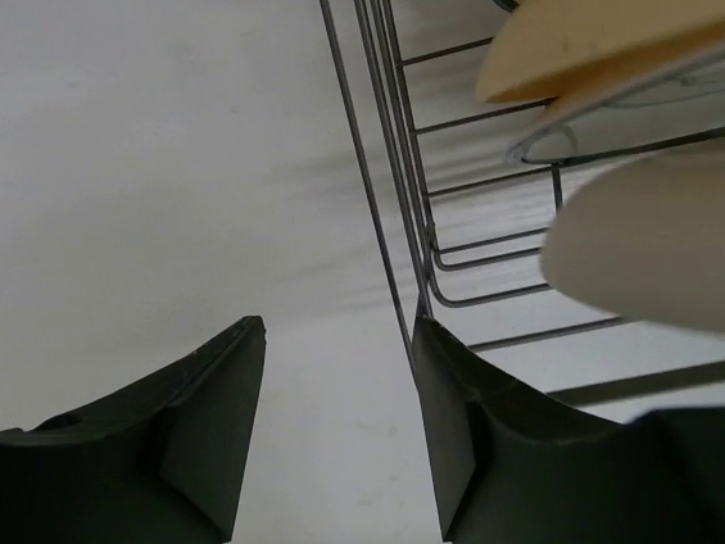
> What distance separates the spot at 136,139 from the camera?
26.1 centimeters
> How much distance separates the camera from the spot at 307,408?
34.7 centimeters
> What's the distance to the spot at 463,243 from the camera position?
29.0 centimeters
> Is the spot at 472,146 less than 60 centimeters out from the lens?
yes
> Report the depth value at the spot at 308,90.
25.1 centimeters
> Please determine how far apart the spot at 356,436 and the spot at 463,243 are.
16.5 centimeters
